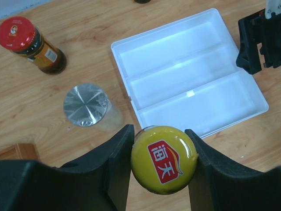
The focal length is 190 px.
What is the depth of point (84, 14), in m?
0.496
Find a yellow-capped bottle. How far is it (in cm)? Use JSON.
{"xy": [164, 159], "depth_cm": 9.3}
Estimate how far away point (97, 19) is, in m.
0.493
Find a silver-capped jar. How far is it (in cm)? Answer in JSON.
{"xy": [85, 105], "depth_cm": 28.9}
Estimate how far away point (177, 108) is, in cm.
44.3
